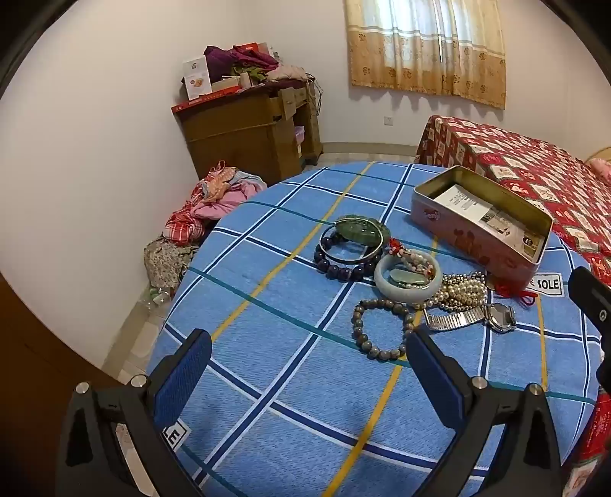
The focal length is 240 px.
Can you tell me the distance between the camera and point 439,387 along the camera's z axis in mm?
71

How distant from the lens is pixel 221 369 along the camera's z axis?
7.06 inches

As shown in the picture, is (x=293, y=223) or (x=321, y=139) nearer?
(x=293, y=223)

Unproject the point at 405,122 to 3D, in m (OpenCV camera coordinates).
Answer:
(0.904, -1.314, 1.764)

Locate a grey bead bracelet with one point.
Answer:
(367, 344)

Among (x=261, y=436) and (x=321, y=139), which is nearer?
(x=261, y=436)

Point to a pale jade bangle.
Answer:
(386, 285)

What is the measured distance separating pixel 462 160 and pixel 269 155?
0.93 metres

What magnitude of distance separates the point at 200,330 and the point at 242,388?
0.10 m

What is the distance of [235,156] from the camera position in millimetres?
1168

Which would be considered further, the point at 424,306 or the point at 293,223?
the point at 293,223

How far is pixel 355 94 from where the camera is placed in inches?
66.57

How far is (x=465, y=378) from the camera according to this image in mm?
64

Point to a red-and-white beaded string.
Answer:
(401, 252)

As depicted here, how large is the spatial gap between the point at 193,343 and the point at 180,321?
0.16 m

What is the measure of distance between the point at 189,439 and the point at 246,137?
1264mm

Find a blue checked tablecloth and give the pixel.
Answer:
[267,382]

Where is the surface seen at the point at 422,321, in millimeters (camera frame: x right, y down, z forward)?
(107, 55, 199)

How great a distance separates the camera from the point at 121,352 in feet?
2.62

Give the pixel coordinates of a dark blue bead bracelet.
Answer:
(344, 272)

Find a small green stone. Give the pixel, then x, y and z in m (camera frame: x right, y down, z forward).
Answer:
[409,277], at (0.106, 0.015, 0.231)

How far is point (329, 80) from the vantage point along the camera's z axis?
5.348 feet

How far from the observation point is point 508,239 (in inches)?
9.76
